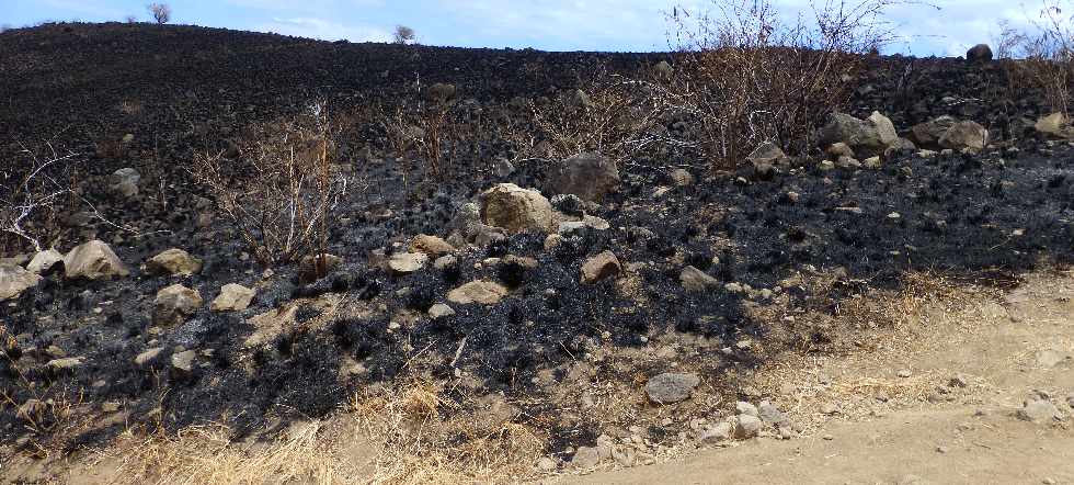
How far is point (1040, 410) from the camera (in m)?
3.311
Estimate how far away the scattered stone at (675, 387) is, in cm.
405.9
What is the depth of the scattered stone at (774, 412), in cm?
365.8
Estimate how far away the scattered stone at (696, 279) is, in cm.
526.2
